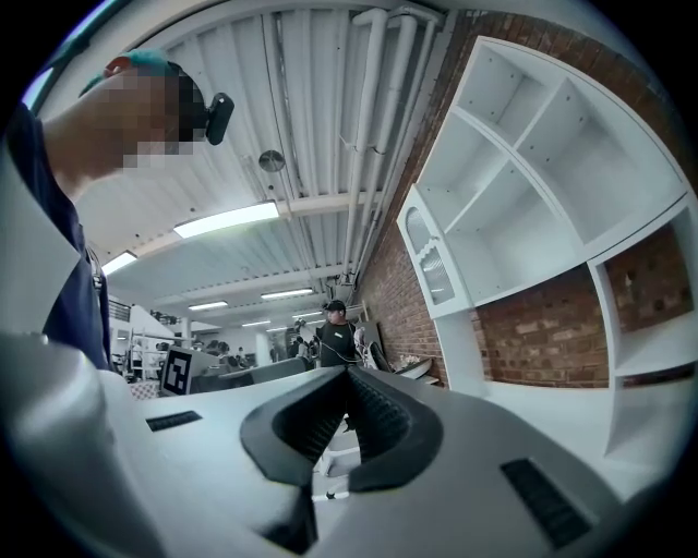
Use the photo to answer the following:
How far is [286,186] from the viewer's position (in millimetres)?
1588

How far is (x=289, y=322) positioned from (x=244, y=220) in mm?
3483

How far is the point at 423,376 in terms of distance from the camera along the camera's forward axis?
1308 mm

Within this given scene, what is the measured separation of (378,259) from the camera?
7.778 ft

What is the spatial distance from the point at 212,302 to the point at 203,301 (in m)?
0.400

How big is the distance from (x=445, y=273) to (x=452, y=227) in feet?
0.645

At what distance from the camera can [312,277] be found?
354.3 centimetres

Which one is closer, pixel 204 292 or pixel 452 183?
pixel 452 183

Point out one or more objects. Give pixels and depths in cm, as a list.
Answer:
- cabinet door (431,259): 74.7 cm

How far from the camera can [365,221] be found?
6.129 feet

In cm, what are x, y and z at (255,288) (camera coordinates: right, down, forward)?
(-208.6, 19.5, 332.5)

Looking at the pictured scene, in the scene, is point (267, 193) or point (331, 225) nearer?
point (267, 193)

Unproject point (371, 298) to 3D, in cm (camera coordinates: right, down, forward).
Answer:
(39.6, 35.8, 311.6)

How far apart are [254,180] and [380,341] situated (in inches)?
117.18

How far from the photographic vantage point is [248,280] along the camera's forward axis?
333.0 centimetres

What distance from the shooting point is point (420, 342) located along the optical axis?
1.506 meters

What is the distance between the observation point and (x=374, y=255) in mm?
2553

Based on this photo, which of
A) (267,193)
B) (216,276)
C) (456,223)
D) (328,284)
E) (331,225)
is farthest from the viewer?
(328,284)
